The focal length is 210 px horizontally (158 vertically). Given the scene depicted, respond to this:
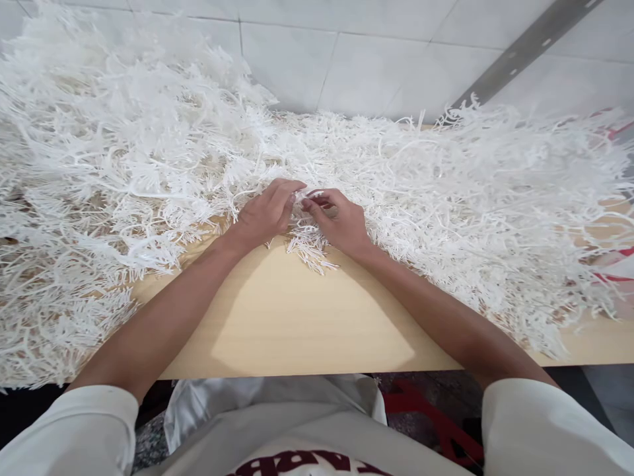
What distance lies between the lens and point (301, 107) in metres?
0.442

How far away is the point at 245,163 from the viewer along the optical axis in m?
0.259

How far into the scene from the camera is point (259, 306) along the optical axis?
0.287m

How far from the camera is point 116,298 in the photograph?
0.241 metres

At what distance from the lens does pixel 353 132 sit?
17.13 inches

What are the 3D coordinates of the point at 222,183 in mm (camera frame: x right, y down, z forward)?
(-126, -95, 261)

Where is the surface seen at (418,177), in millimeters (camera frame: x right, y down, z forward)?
(152, -123, 353)

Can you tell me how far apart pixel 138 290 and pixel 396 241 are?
388mm

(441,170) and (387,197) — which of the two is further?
(387,197)

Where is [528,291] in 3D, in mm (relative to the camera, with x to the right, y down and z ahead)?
(325, 112, 388)

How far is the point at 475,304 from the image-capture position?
360 mm

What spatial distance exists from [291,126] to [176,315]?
47.2cm

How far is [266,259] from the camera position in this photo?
0.312 m

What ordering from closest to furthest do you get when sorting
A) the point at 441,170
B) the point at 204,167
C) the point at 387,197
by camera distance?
the point at 204,167
the point at 441,170
the point at 387,197

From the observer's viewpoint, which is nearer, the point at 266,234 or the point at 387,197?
the point at 266,234

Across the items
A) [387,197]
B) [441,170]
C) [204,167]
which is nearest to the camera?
[204,167]

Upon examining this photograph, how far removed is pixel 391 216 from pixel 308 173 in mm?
159

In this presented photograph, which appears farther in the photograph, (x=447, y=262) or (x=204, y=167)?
(x=447, y=262)

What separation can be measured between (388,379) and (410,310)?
1.054 m

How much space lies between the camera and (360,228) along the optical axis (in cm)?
28.6

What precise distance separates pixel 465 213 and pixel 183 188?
17.22 inches

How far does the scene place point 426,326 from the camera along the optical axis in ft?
0.992

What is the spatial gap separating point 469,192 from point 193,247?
0.414 meters
